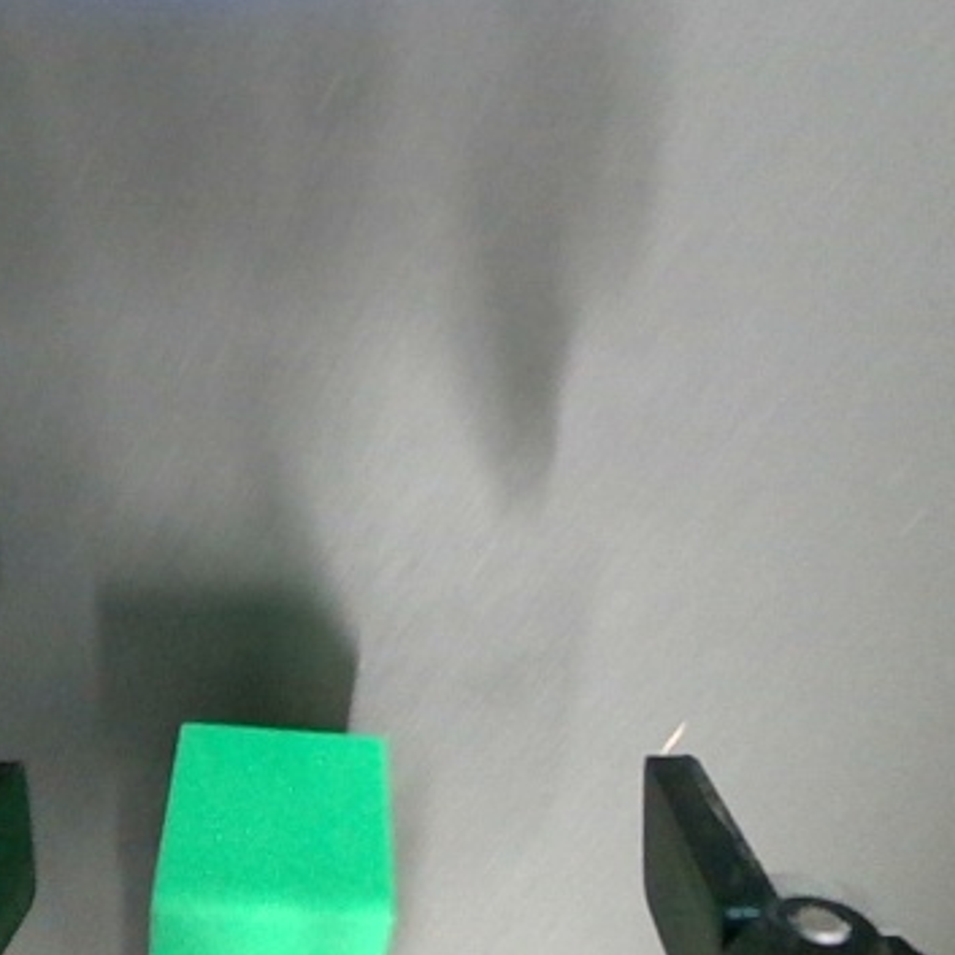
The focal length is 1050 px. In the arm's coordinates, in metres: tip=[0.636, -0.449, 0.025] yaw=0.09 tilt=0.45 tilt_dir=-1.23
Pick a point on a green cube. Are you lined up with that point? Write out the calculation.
Green cube: at (269, 880)
Where the gripper would land: (340, 827)
Gap right in the picture ~ -0.011 m
Gap up in the picture ~ 0.003 m
Picture right, in the arm's axes = (cos(yaw), sin(yaw)) = (cos(0.09), sin(0.09)) = (0.996, 0.090)
Picture up, in the arm's axes = (-sin(yaw), cos(yaw)) = (-0.090, 0.996)
Move = gap right * picture right + gap up * picture up = -0.011 * (0.996, 0.090) + 0.003 * (-0.090, 0.996) = (-0.011, 0.002) m
Target = tip + move = (0.636, -0.449) + (-0.011, 0.002) = (0.625, -0.447) m
Length of the move = sqrt((-0.011)**2 + 0.002**2) = 0.011 m
Lined up (within 0.02 m)? 0.011 < 0.02, so yes
